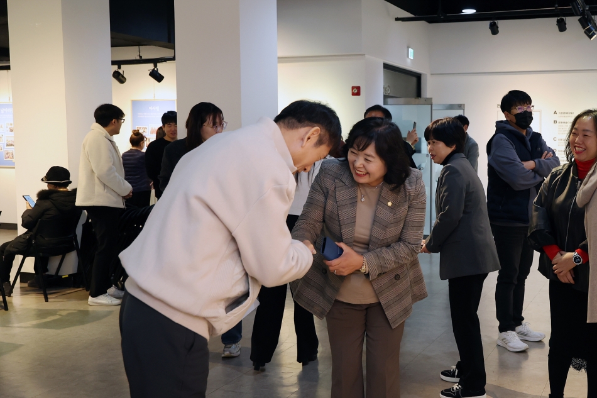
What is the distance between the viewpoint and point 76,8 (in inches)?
252

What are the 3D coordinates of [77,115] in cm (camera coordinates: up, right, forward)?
(91, -242, 639)

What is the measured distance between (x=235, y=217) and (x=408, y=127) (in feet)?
24.1

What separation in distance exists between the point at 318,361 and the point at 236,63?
2.52 metres

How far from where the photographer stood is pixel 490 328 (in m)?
4.75

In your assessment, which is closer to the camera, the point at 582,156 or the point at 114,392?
the point at 582,156

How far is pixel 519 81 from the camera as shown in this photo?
1112cm

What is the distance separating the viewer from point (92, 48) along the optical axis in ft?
21.5

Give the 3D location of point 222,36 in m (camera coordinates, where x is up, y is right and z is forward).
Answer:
(1.37, -0.64, 4.95)

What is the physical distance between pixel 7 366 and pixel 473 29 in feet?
32.9

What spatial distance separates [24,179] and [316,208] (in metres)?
4.99

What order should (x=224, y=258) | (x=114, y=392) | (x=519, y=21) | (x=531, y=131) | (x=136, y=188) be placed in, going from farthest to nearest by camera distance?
(x=519, y=21)
(x=136, y=188)
(x=531, y=131)
(x=114, y=392)
(x=224, y=258)

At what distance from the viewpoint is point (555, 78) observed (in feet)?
35.9

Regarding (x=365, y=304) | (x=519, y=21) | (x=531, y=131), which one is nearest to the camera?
(x=365, y=304)

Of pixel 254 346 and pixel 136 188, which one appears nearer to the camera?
pixel 254 346

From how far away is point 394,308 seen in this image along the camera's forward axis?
2537mm

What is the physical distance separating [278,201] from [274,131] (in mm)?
289

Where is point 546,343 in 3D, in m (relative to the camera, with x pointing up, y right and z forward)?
(-1.07, 1.84, 4.34)

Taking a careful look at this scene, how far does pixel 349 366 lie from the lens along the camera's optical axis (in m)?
2.58

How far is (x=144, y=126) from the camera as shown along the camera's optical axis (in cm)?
1160

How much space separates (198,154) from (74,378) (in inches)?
104

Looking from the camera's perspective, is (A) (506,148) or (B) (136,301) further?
(A) (506,148)

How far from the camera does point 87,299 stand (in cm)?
584
